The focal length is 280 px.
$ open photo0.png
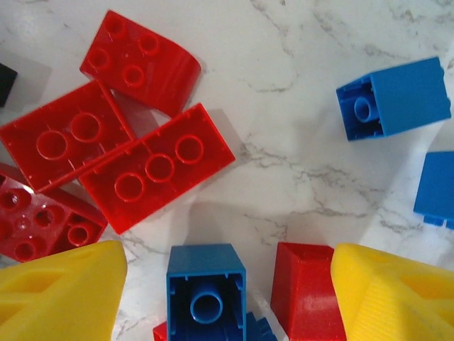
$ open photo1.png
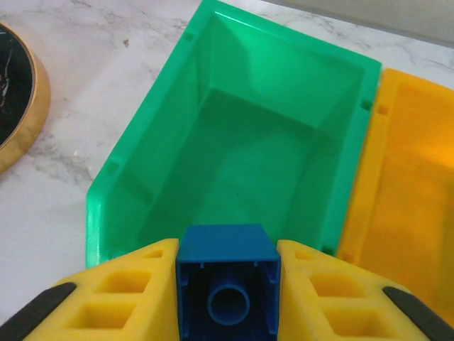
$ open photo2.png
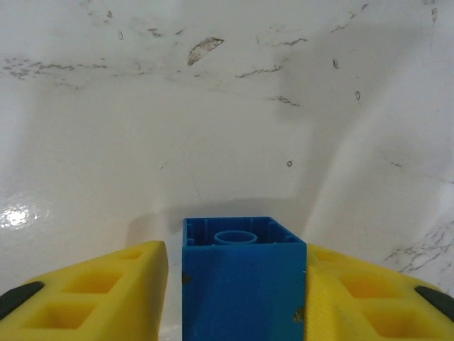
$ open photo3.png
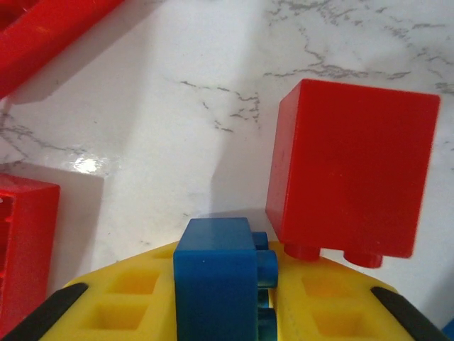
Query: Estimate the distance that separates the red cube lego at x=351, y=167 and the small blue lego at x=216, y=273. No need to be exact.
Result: 4 centimetres
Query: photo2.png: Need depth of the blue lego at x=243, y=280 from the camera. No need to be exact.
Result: 7 centimetres
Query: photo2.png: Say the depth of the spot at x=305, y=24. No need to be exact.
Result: 10 centimetres
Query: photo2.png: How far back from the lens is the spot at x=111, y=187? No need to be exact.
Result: 9 centimetres
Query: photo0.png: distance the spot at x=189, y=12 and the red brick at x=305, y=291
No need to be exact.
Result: 15 centimetres
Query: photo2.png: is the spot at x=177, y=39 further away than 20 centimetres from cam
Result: Nope
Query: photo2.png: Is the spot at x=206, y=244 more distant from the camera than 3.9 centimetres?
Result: Yep
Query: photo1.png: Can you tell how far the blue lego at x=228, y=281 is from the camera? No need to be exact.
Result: 9 centimetres
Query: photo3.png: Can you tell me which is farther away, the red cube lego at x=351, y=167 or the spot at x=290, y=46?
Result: The spot at x=290, y=46
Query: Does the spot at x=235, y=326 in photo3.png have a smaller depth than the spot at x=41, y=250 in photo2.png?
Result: Yep
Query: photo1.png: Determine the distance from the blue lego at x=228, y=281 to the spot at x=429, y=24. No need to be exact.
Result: 35 centimetres
